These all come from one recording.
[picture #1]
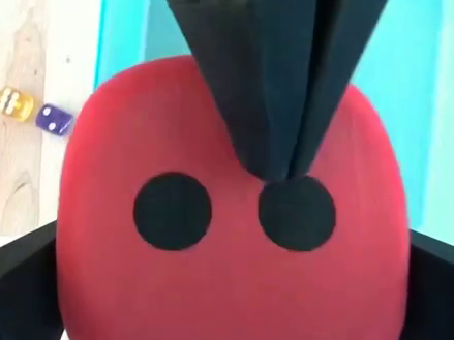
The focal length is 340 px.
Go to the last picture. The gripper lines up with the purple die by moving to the left.
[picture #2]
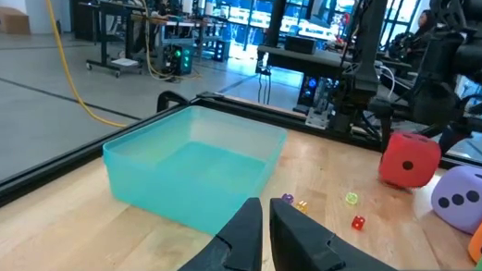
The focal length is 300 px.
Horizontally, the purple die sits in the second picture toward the right.
